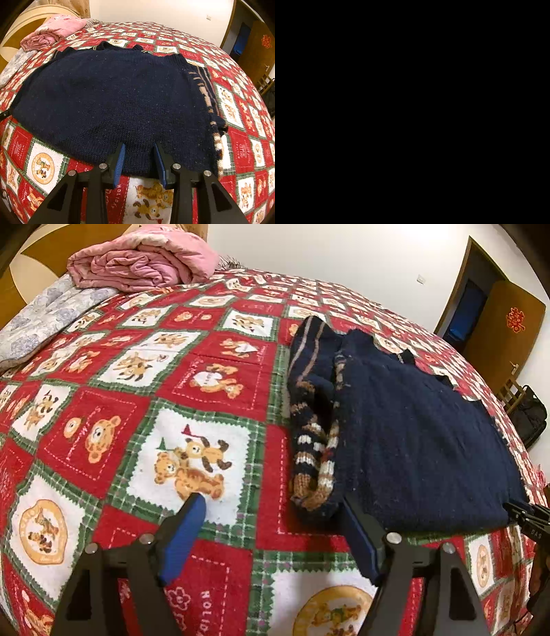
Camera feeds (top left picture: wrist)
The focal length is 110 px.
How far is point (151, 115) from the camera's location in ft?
0.446

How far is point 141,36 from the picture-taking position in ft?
1.342

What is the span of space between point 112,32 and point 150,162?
0.663 meters

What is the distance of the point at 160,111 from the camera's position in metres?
0.139

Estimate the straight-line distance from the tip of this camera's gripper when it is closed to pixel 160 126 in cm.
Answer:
3.7

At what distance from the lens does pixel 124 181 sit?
0.341ft

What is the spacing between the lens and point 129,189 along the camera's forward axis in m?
0.098

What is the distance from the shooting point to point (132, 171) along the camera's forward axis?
0.107 m

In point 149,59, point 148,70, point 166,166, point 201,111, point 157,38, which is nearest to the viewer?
point 166,166

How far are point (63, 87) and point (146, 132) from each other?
17.6 cm

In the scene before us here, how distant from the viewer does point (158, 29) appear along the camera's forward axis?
63.6 centimetres

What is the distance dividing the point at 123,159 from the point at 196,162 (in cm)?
8.5

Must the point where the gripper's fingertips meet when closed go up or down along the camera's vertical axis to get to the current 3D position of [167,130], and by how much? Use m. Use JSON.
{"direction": "up", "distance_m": 0.022}

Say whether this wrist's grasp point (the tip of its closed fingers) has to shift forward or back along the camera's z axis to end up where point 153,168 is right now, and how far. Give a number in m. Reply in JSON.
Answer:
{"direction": "back", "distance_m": 0.021}

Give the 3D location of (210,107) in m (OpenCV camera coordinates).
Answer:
(0.111, -0.017, 0.134)

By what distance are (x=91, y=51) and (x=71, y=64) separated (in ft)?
0.243

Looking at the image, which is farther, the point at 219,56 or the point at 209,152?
the point at 219,56

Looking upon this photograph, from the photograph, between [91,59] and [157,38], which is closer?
[91,59]

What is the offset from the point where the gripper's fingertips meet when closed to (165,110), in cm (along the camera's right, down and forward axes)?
(3.6, -4.8, 1.1)

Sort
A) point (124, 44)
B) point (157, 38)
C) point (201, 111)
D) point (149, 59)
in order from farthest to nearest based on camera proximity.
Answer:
1. point (157, 38)
2. point (124, 44)
3. point (149, 59)
4. point (201, 111)

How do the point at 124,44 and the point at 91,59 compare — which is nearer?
the point at 91,59

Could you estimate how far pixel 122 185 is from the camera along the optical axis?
101mm

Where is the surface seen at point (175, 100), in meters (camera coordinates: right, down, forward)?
(0.055, -0.027, 0.150)

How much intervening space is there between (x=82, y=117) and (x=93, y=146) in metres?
0.047

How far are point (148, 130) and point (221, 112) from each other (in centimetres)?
17.7

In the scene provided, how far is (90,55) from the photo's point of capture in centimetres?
21.7

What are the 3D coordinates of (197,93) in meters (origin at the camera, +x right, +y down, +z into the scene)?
(0.102, -0.044, 0.159)
